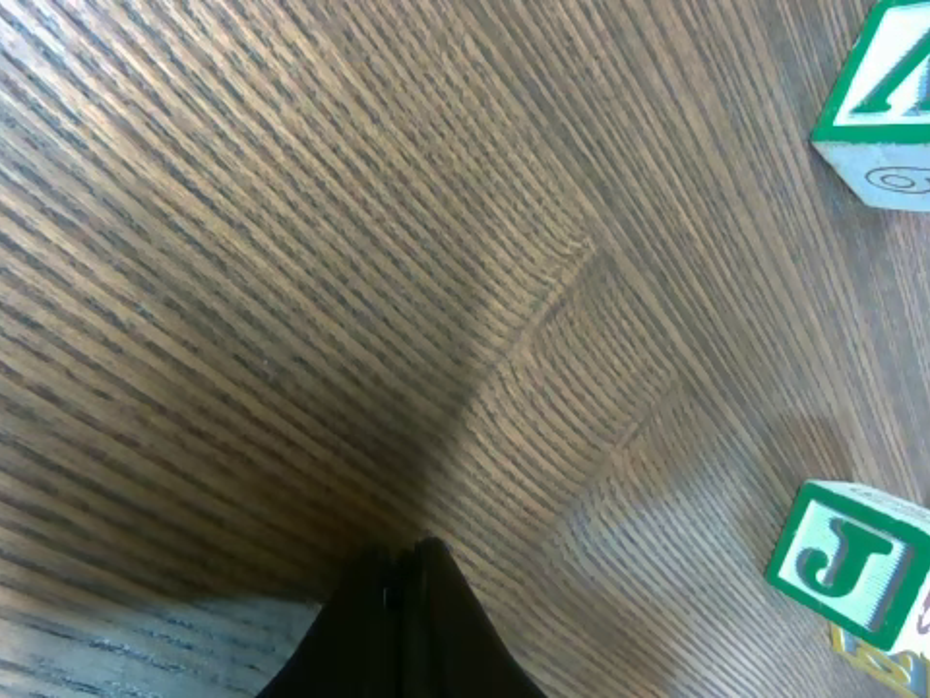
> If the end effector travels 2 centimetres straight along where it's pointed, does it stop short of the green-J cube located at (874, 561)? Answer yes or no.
Yes.
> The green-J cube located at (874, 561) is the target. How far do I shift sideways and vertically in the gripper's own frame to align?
You'd move 10.9 centimetres right and 3.4 centimetres down.
